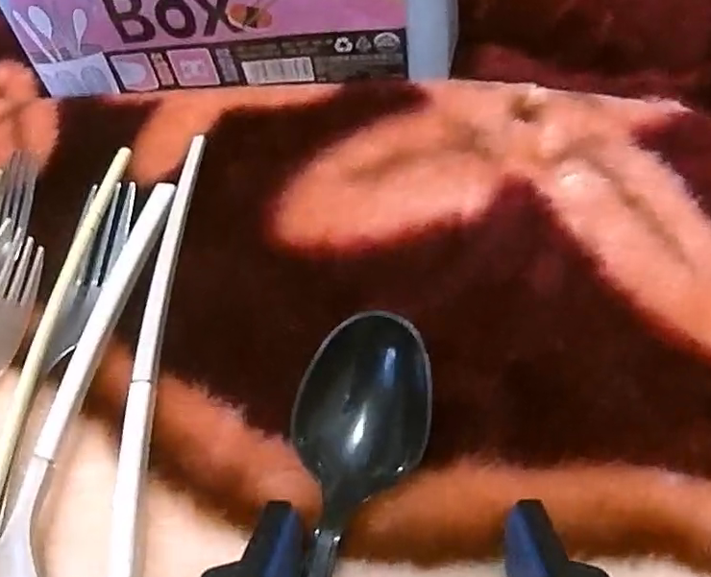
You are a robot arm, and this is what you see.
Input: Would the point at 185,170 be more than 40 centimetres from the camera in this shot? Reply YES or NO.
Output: NO
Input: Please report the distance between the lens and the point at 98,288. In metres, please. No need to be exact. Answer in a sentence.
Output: In camera coordinates, the point at 98,288 has a depth of 0.16 metres.
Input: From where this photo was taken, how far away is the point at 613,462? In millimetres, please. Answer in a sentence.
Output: The point at 613,462 appears at a camera distance of 117 millimetres.
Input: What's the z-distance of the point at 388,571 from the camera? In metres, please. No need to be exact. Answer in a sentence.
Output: The point at 388,571 lies at roughly 0.11 metres from the camera.
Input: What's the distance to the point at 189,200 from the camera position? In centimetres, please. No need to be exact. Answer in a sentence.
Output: The estimated depth of the point at 189,200 from the camera is 17 centimetres.
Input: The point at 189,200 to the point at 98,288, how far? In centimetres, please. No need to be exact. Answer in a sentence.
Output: The point at 98,288 lies at a distance from the point at 189,200 of about 4 centimetres.
